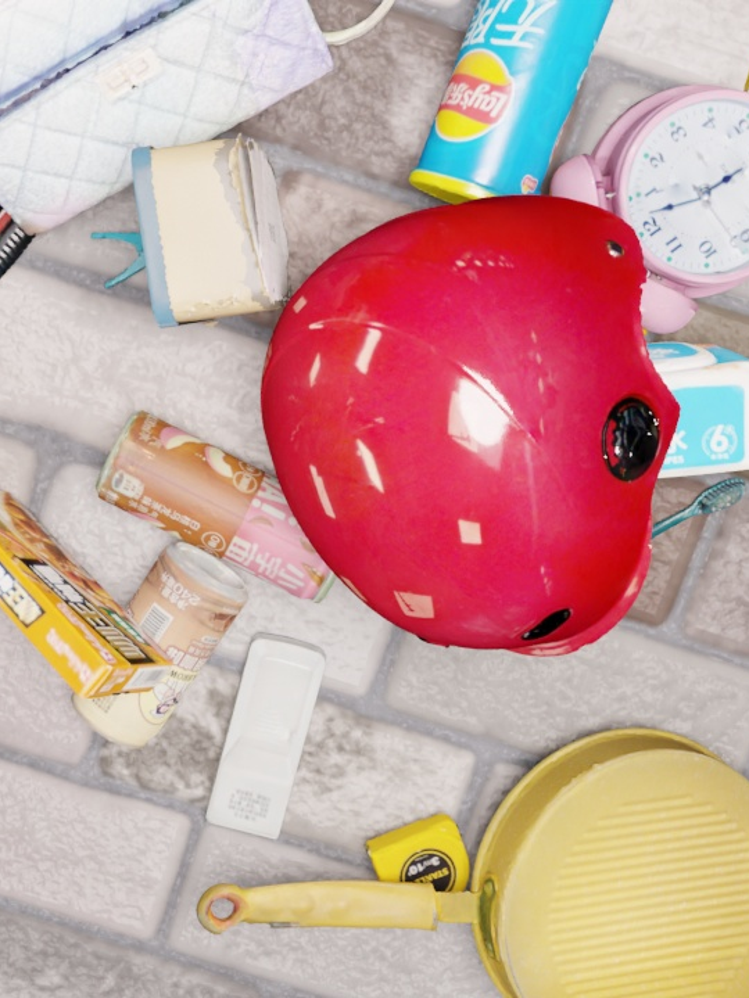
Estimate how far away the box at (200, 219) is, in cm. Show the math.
Edge pixels: (202, 141), (227, 317)
Physical span ~ 9.1 cm
Span in pixels = sqrt((227 - 202)**2 + (317 - 141)**2) = 178 px
Focal length ~ 1270 px
Distance from the camera = focal length * physical span / span in pixels = 1270 * 9.1 / 178 = 64.9 cm
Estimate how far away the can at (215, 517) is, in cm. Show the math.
Edge pixels: (104, 461), (333, 575)
Physical span ~ 14.9 cm
Span in pixels = sqrt((333 - 104)**2 + (575 - 461)**2) = 256 px
Distance from the camera = focal length * physical span / span in pixels = 1270 * 14.9 / 256 = 73.9 cm
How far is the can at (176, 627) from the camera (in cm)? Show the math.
Edge pixels: (217, 557), (101, 736)
Physical span ~ 12.7 cm
Span in pixels = sqrt((217 - 101)**2 + (736 - 557)**2) = 213 px
Distance from the camera = focal length * physical span / span in pixels = 1270 * 12.7 / 213 = 75.7 cm
